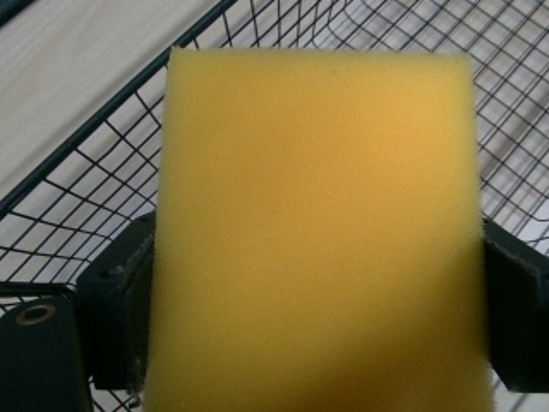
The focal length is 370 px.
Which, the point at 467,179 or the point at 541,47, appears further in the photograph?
the point at 541,47

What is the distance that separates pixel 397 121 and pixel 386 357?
4.7cm

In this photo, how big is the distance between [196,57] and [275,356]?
61mm

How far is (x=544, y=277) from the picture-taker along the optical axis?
0.213 feet

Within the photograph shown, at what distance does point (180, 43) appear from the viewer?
0.117m

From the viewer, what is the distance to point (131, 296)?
6.6 centimetres

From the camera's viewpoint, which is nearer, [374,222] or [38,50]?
[374,222]

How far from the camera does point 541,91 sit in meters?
0.194

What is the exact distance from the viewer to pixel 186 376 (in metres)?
0.069

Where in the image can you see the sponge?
[314, 232]

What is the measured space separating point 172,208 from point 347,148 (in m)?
0.037

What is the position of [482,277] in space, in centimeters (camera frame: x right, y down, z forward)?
(4.3, 1.5, 7.6)

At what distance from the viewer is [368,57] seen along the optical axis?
0.076 meters

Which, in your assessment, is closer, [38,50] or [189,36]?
[189,36]

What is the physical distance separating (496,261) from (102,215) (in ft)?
0.546

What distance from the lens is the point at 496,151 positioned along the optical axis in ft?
0.614

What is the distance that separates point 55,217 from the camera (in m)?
0.179

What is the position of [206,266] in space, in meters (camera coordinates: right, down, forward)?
(-0.013, 0.012, 0.072)
